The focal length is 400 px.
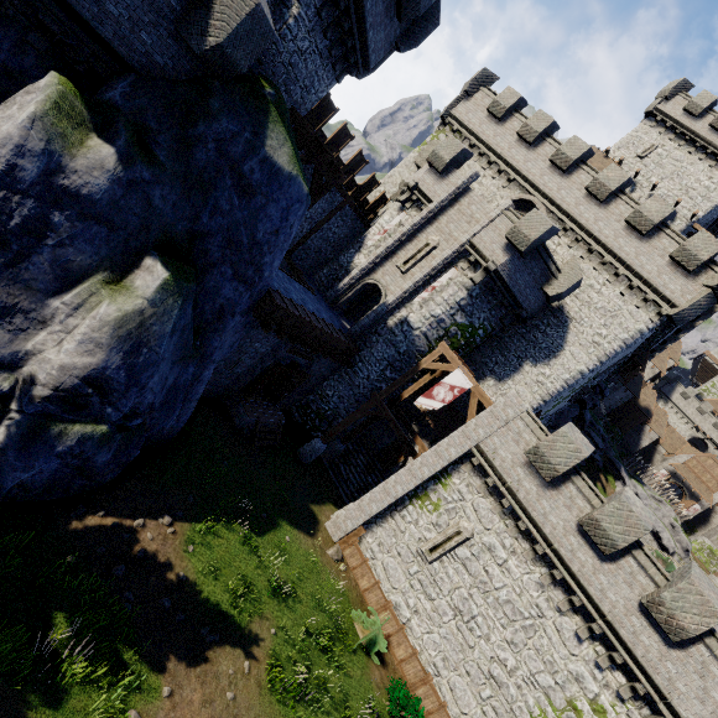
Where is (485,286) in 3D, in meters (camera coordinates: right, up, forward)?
(6.87, 3.92, 21.48)

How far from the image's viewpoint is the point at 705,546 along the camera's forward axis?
4851 cm

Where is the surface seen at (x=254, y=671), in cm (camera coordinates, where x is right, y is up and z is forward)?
(-301, -899, 1143)

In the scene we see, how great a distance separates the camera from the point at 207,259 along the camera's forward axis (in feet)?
37.8

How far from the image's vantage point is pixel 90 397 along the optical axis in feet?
30.8

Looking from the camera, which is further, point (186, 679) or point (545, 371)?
point (545, 371)

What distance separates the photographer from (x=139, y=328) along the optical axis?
962 cm

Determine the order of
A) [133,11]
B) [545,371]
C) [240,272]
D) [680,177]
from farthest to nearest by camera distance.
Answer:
1. [680,177]
2. [545,371]
3. [240,272]
4. [133,11]

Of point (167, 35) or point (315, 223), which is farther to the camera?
point (315, 223)

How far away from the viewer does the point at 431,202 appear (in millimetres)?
22732

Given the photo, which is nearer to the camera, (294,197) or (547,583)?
(294,197)

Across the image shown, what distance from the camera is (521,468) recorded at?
53.7 feet

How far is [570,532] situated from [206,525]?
13.4 m

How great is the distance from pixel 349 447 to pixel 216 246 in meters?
16.5

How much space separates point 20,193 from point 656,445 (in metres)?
68.8

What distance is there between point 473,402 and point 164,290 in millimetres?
14042

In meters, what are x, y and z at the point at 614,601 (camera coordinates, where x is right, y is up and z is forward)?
(9.19, -8.69, 14.38)

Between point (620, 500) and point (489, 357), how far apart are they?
36.4 feet

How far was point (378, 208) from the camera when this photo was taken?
2632 cm

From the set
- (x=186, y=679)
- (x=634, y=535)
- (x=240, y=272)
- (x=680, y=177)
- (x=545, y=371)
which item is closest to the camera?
(x=186, y=679)

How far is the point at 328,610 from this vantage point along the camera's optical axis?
50.7 feet

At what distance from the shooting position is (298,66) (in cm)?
1295

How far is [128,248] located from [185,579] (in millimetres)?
9230
